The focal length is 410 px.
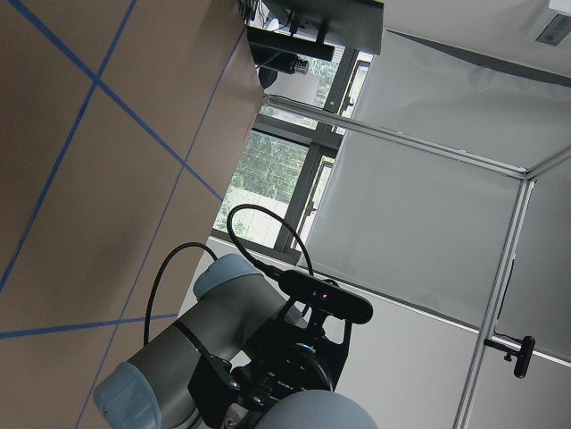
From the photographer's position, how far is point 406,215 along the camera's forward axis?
2582mm

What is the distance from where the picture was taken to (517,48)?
8.344ft

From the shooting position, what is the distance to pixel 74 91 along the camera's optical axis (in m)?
0.582

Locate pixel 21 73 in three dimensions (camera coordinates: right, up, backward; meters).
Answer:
(-0.313, 0.169, -0.489)

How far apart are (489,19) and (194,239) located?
7.241 ft

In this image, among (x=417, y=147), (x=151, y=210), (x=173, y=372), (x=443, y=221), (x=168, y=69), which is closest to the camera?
(x=173, y=372)

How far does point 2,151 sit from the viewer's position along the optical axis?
19.65 inches

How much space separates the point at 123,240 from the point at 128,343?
1.080 feet

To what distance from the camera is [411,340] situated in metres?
2.347

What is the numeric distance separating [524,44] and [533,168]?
165.8 cm

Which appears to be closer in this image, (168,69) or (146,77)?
(146,77)

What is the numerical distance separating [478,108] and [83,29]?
8.766 feet

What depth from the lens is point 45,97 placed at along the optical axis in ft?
1.757

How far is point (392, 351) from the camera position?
7.693ft

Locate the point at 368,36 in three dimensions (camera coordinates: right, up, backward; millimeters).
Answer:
(221, 481, -1108)

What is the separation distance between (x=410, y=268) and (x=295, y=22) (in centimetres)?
180.1

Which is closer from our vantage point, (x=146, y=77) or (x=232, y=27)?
(x=146, y=77)

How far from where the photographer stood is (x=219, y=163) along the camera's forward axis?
123.8 centimetres

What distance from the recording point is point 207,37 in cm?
90.8

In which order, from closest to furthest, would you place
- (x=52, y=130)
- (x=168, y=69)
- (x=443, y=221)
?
1. (x=52, y=130)
2. (x=168, y=69)
3. (x=443, y=221)

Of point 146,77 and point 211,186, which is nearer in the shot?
point 146,77

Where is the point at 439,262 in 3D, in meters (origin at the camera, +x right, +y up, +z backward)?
(0.935, -0.280, -2.517)

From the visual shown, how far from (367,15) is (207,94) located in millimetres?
410
